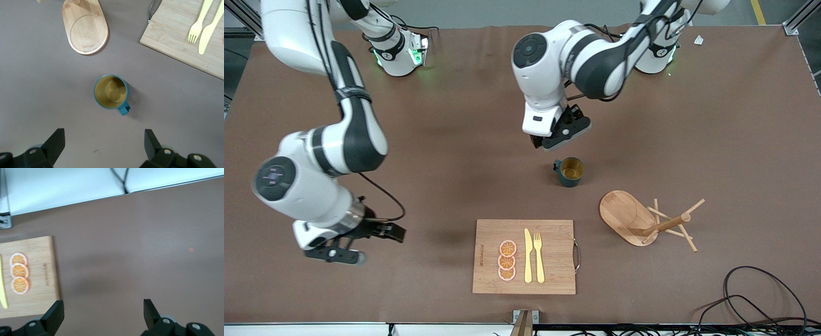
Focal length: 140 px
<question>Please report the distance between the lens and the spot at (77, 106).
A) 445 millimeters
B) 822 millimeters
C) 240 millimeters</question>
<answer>A) 445 millimeters</answer>
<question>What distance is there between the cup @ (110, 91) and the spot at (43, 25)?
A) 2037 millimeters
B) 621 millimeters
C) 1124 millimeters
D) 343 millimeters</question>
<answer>D) 343 millimeters</answer>
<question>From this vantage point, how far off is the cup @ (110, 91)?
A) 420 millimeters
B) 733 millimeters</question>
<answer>A) 420 millimeters</answer>
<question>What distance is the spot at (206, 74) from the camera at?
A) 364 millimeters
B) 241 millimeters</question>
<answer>A) 364 millimeters</answer>
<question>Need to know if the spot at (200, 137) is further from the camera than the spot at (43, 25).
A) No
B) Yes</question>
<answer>A) No</answer>
